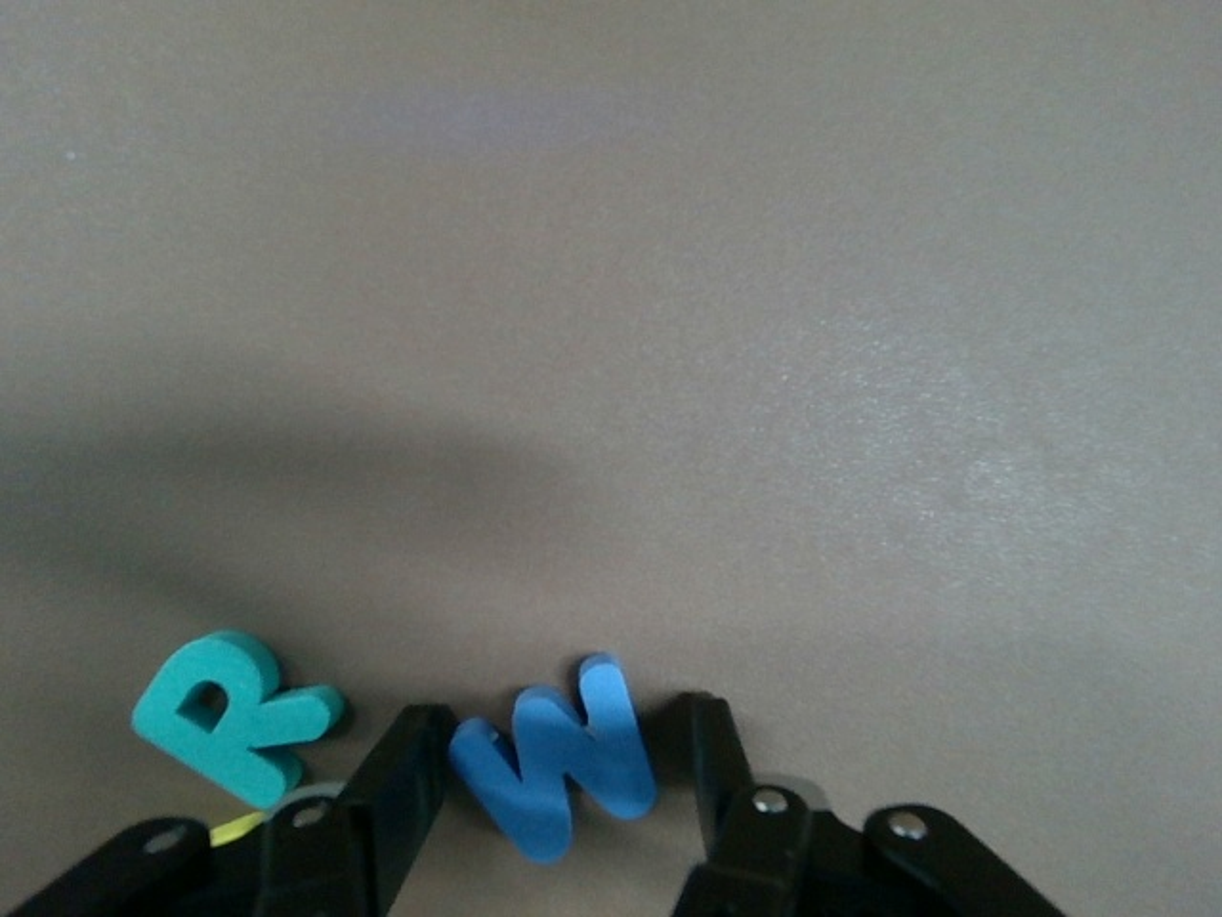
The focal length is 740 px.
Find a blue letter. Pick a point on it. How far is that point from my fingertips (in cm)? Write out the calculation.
Where the fingertips would meet: at (567, 730), depth ≈ 16.4 cm
Blue letter: at (520, 788), depth ≈ 14.6 cm
Forward = object depth - fingertip depth = 14.6 - 16.4 = -1.8 cm
Right of the fingertips ≈ -0.8 cm
Down from the fingertips ≈ 0.5 cm
Straight-line distance = sqrt(forward^2 + right^2 + down^2) = sqrt((-1.8)^2 + (-0.8)^2 + 0.5^2) = 2.0 cm
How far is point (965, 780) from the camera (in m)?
0.158
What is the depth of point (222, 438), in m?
0.153
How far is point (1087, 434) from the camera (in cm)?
15.8
